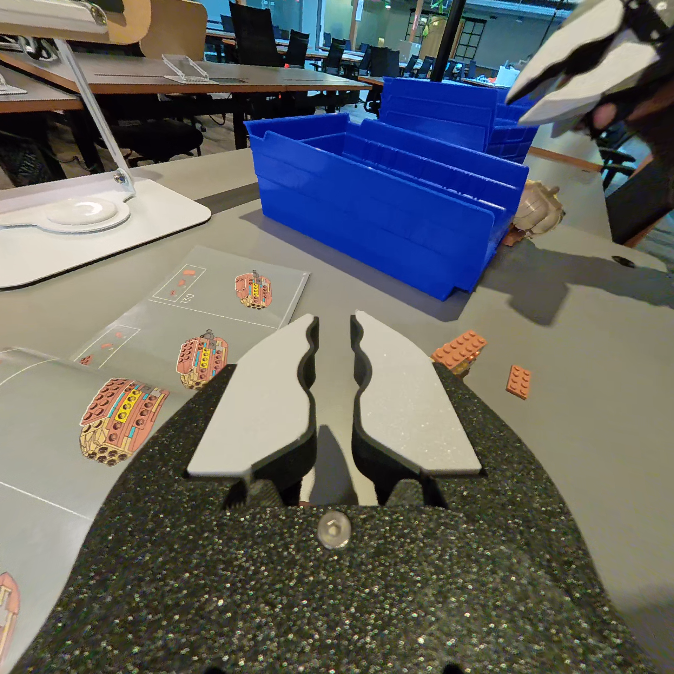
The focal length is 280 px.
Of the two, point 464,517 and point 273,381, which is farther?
point 273,381

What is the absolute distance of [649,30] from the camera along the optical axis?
22.2 cm

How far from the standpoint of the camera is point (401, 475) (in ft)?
0.217

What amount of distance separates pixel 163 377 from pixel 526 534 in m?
0.204

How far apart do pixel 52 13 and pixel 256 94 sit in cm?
195.8

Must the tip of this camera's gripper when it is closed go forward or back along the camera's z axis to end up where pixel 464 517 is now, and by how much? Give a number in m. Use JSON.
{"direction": "back", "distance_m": 0.093}

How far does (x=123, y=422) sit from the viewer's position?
0.437 ft

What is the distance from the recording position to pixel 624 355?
28.8 centimetres

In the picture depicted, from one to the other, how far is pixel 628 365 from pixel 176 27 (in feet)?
6.983

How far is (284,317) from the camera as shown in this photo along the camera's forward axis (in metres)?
0.254

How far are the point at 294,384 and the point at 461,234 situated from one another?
0.743ft

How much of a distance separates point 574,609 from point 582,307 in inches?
15.82

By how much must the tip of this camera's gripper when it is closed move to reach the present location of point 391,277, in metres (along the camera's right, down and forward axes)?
(0.064, -0.059, 0.182)

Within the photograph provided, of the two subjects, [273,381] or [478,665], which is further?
[273,381]

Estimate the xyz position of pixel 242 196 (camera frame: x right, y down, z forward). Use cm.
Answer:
(-14.0, -20.7, 41.7)

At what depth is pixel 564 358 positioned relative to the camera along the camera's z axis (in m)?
0.273

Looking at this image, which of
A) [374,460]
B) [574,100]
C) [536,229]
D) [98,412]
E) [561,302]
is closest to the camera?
[374,460]

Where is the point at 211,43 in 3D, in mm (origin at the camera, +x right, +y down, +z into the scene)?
(-2039, -4777, 4595)

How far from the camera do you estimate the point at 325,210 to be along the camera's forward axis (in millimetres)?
318

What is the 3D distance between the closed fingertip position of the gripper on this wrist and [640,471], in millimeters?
247

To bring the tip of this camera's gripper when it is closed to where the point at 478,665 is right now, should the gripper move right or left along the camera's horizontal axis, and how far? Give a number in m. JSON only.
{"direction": "right", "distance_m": 0.019}

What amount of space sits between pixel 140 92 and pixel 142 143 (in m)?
0.454

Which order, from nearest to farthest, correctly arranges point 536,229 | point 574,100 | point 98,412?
point 98,412 → point 574,100 → point 536,229

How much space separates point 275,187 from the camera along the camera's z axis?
34.0 cm

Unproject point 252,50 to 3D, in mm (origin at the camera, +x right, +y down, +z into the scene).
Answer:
(-698, -2373, 2338)

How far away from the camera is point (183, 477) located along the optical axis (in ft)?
0.204
